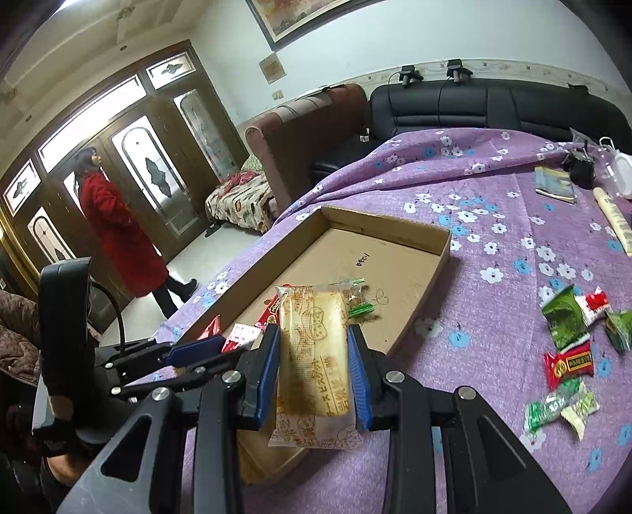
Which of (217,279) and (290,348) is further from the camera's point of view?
(217,279)

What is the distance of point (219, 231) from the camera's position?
8.587 feet

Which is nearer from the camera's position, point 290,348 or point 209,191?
point 290,348

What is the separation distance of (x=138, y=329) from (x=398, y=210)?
247.3 cm

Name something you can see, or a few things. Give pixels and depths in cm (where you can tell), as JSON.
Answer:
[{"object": "booklet", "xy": [555, 184]}, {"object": "tube", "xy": [614, 222]}, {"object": "yellow biscuit pack", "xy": [314, 356], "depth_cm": 11.2}, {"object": "black sofa", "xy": [494, 103]}]

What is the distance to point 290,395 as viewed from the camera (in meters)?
0.103

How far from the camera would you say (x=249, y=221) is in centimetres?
195.3

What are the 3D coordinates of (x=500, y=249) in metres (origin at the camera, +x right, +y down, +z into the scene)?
(0.215, -0.021, 0.218)

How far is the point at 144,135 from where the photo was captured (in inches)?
79.97

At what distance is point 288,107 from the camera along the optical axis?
3.854ft

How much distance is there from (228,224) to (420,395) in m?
2.799

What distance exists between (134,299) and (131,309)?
188mm

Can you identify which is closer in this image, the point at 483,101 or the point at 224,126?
the point at 483,101

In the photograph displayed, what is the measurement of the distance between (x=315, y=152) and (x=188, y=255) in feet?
6.394

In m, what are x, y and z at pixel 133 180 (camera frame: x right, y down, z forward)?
(-2.073, -1.010, 2.116)

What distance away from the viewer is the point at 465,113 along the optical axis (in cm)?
92.1

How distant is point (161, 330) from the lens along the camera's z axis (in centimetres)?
33.5

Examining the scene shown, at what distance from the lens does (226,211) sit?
220.2 centimetres
